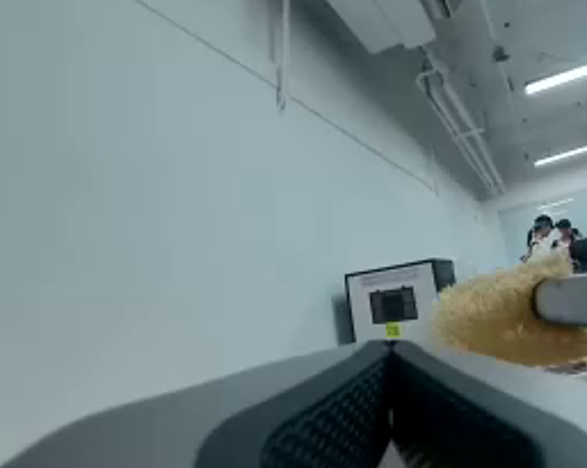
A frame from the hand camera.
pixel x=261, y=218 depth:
4.4ft
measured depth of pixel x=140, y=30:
3.3ft
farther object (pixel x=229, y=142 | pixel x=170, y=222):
Pixel x=229, y=142
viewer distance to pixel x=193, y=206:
3.7ft
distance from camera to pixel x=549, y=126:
13.2ft
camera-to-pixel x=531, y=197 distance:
15.0ft
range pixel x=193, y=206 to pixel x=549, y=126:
17.1ft
